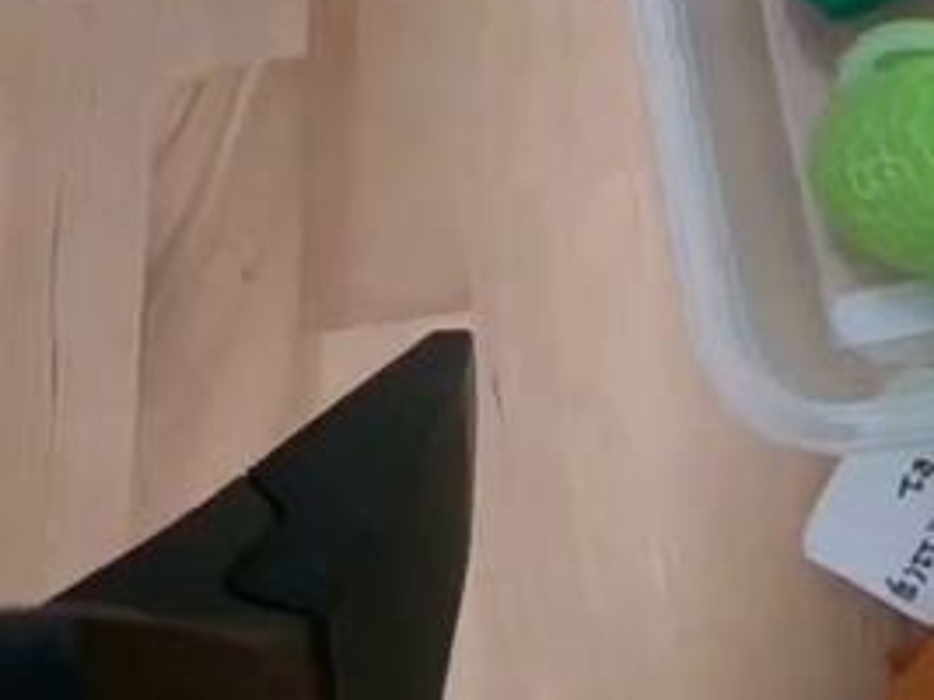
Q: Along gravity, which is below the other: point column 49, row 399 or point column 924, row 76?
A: Point column 49, row 399
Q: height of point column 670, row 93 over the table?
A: ~6.9 centimeters
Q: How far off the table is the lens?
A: ~25.9 centimeters
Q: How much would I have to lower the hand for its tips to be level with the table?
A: ~15.0 centimeters
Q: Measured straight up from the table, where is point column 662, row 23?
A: ~6.8 centimeters
